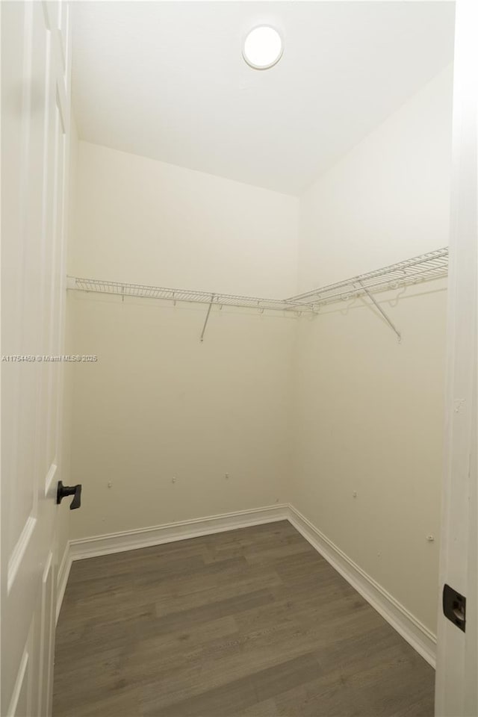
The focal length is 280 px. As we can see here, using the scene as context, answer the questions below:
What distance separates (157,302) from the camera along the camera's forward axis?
2.16 m

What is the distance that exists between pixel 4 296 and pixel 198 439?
2058mm

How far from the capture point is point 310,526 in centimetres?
227

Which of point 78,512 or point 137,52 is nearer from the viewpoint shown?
point 137,52

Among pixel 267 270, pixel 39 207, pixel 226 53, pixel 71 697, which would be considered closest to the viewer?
pixel 39 207

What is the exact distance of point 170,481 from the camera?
223 cm

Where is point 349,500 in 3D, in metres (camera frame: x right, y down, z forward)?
(0.75, 0.97, 1.92)

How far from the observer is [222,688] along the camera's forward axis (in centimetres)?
123

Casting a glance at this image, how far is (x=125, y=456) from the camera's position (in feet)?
6.89

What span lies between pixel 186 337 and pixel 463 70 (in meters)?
1.95

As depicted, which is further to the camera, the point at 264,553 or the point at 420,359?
the point at 264,553

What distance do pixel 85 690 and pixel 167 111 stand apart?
2.99 metres

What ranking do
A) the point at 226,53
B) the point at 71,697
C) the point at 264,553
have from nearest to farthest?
the point at 71,697 → the point at 226,53 → the point at 264,553

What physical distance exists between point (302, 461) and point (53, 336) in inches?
86.3

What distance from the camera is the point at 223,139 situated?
1.95 metres

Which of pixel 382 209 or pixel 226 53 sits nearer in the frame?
pixel 226 53

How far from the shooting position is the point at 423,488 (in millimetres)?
1472

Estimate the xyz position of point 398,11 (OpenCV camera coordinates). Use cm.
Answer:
(68, -147, 120)

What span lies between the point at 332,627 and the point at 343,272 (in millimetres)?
2154

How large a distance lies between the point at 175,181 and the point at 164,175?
9cm

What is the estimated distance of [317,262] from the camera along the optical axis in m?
2.34

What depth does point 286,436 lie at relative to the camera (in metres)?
2.59

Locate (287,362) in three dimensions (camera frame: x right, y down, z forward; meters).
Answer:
(0.44, 0.04, 2.58)
